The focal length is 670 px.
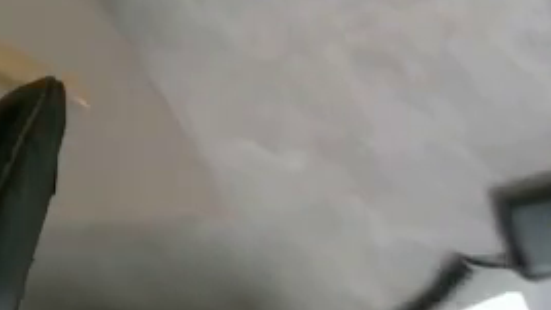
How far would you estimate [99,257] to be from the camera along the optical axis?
85.4 centimetres

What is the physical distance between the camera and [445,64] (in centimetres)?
83.9

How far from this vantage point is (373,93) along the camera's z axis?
0.84 meters

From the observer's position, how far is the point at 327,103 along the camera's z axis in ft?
2.78

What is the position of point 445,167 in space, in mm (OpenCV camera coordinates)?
(207, 14, 829)

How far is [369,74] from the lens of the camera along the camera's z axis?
0.85 meters

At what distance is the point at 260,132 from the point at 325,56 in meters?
0.13

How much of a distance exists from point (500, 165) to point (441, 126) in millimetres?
85

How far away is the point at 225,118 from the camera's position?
2.807 ft

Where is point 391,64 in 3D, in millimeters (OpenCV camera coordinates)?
(146, -115, 845)

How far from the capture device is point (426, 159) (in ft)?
2.73

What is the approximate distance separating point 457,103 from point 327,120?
0.529 feet

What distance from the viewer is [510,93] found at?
2.722ft

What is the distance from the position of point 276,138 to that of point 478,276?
0.29 metres

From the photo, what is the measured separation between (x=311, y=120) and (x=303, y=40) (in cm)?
10.4

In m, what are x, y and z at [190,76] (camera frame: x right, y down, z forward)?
(-0.110, -0.101, 0.864)

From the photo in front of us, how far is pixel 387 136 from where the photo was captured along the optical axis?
838 mm

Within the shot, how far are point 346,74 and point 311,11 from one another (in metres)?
0.10
